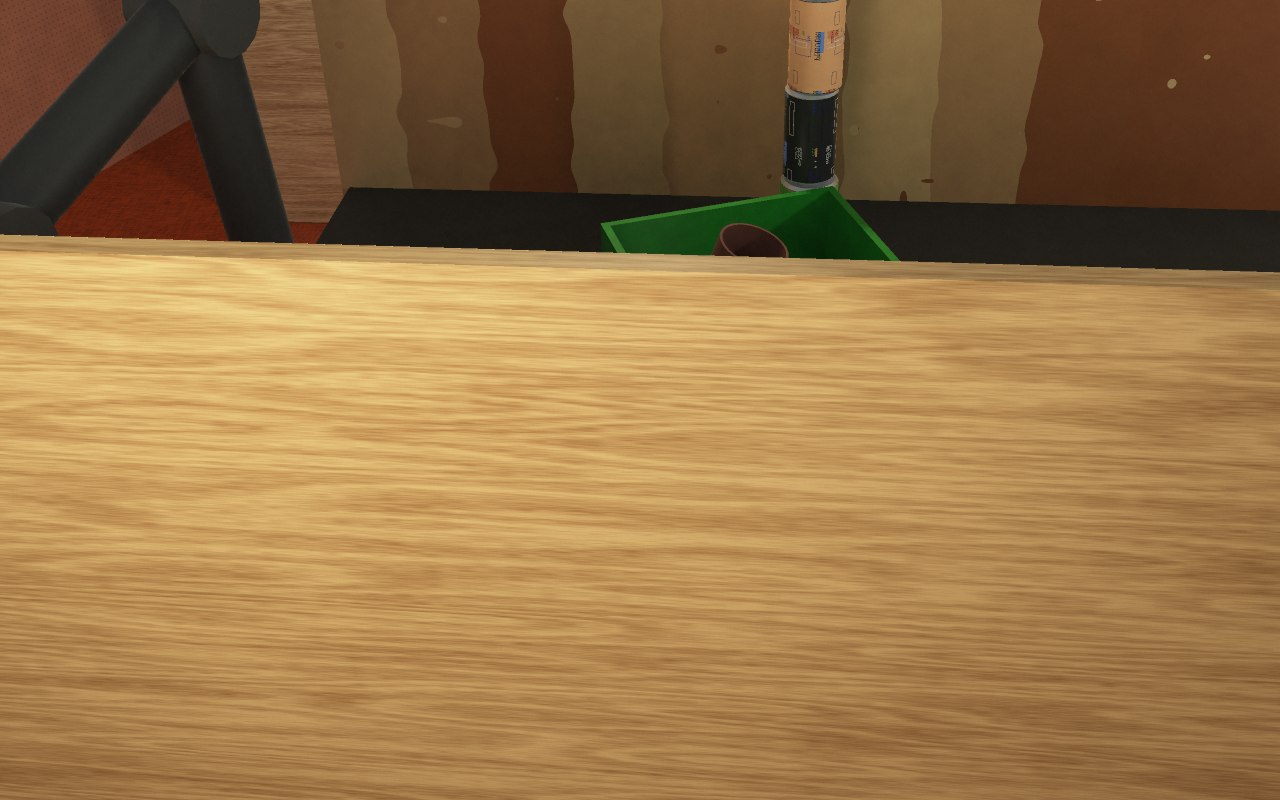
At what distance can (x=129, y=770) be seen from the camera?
116.6cm

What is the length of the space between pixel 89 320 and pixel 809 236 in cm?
108.1

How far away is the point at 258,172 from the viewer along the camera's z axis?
1360 mm

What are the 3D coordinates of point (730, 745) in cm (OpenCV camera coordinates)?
(6.7, 25.6, 107.1)

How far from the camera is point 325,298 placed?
0.881 meters

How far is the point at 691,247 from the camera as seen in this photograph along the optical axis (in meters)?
1.780

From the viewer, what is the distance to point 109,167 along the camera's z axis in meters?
3.874

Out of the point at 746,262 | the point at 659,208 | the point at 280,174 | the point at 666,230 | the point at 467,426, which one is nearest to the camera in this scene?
the point at 746,262

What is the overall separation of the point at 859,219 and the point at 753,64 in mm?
327

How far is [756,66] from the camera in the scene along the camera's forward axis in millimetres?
1929

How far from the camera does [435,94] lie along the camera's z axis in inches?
78.87

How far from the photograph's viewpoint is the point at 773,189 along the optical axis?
2.030 m

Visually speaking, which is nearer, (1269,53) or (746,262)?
(746,262)

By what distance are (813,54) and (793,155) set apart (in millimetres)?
138

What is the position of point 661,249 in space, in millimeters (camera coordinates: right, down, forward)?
(26, -184, 1770)

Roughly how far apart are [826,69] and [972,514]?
93.3 centimetres

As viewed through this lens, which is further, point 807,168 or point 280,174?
point 280,174
